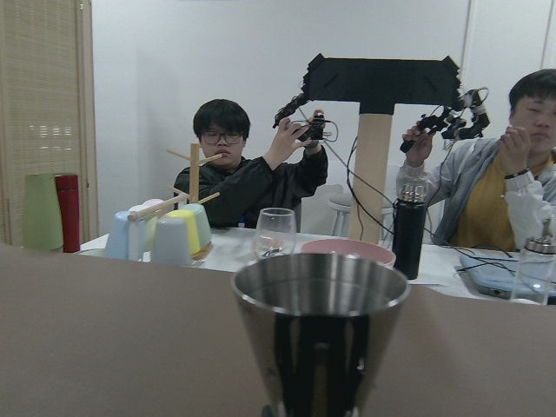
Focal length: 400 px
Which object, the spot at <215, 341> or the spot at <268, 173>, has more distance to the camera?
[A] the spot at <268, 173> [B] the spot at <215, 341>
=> A
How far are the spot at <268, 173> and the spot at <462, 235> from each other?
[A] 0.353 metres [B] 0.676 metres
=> B
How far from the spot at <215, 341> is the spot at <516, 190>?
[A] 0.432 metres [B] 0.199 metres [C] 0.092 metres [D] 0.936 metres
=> D
